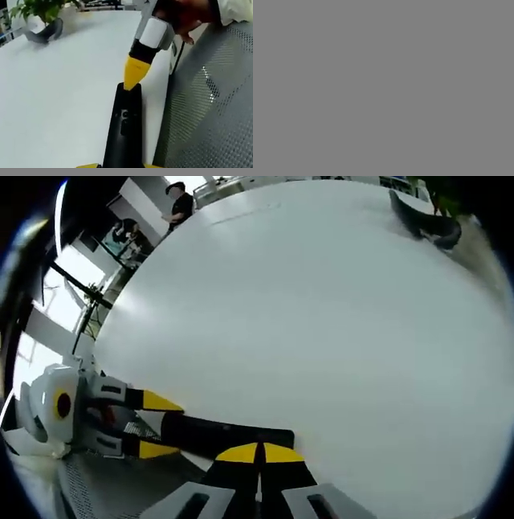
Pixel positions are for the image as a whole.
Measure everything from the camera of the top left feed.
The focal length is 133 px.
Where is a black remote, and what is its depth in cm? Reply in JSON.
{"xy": [125, 138], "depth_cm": 12.1}
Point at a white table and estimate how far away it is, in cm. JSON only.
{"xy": [22, 120], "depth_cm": 16.8}
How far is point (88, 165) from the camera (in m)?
0.097
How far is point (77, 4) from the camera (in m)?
0.489
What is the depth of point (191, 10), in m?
0.121
